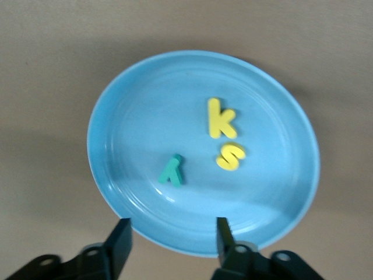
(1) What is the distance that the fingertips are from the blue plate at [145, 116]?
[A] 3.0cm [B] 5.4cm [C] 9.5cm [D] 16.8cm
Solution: C
